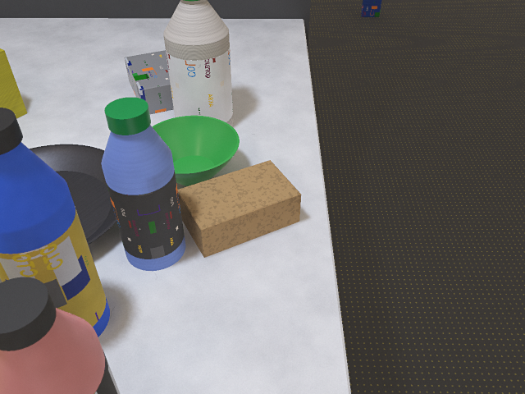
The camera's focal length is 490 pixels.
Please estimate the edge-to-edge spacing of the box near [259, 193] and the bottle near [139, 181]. about 7 mm
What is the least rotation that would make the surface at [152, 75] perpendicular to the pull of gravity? about 0 deg
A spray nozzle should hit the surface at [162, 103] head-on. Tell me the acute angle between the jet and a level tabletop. about 0 deg
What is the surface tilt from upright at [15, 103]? about 0 deg
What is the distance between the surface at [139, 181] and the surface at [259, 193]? about 121 mm
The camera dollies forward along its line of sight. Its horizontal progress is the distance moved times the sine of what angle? about 49 deg
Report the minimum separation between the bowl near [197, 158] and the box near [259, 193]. about 8 mm
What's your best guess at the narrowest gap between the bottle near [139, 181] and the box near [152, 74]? about 202 mm
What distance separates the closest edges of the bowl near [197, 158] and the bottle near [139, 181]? about 29 mm
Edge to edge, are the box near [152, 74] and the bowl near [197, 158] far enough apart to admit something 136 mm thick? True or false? false
